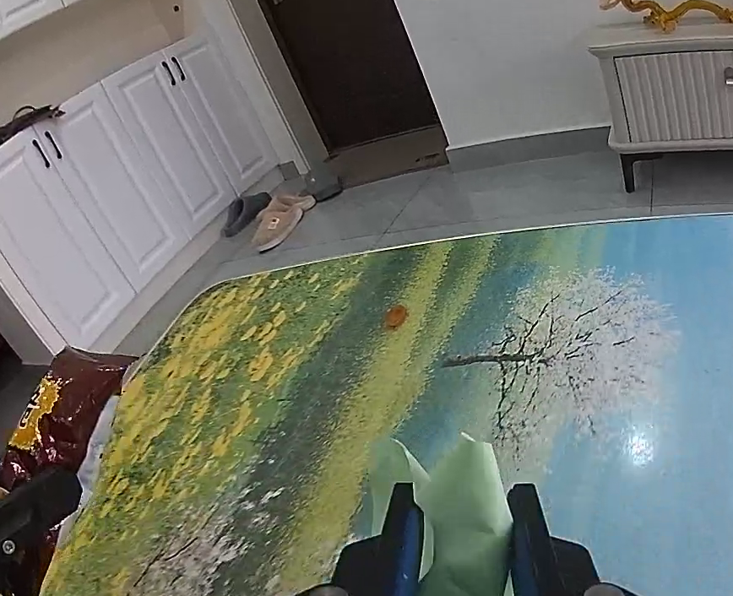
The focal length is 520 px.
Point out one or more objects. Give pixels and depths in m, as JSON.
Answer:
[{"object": "crumpled green paper", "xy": [466, 539], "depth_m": 0.099}, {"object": "glossy painted counter", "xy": [724, 455], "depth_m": 0.161}]

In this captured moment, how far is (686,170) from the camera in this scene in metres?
1.227

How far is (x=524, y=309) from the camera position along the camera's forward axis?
11.29 inches

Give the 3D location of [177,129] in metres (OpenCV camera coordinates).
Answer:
(-0.875, -0.773, 2.177)

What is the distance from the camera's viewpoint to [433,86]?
1.643 metres

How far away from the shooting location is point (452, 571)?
0.097 metres

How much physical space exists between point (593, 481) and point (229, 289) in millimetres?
408

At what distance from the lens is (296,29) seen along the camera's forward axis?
7.856 ft

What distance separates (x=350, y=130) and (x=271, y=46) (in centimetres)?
62.5

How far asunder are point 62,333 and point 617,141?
1.925 m

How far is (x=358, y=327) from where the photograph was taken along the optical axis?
1.140ft

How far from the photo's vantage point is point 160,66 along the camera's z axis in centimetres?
208.4

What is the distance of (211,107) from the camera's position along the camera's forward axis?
7.664 ft

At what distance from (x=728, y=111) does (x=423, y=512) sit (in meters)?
1.297

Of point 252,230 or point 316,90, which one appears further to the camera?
point 316,90

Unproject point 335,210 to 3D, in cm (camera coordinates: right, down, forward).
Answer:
(-12.5, -33.8, 200.1)

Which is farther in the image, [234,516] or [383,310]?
[383,310]

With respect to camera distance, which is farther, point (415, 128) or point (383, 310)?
point (415, 128)
